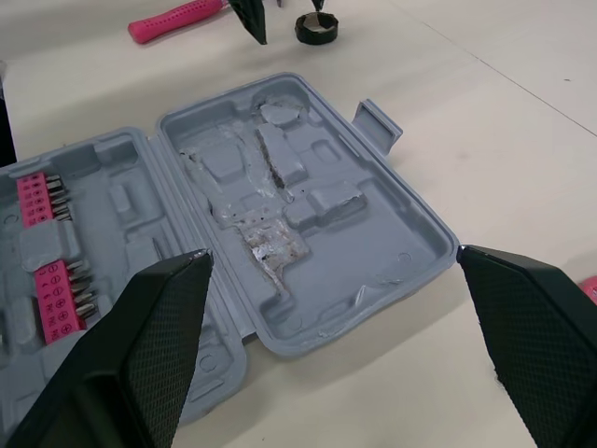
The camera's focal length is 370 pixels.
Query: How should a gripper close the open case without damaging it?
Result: Lift one half by its outer edge and swing it gently over along the hinge, without twisting it.
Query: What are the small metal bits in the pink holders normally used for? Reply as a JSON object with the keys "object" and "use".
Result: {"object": "small metal bits", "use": "fitting into a driver to turn screws"}
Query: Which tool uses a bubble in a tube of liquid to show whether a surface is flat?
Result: A spirit level
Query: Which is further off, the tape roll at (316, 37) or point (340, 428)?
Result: tape roll at (316, 37)
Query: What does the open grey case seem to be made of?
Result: It seems to be made of moulded hard plastic.
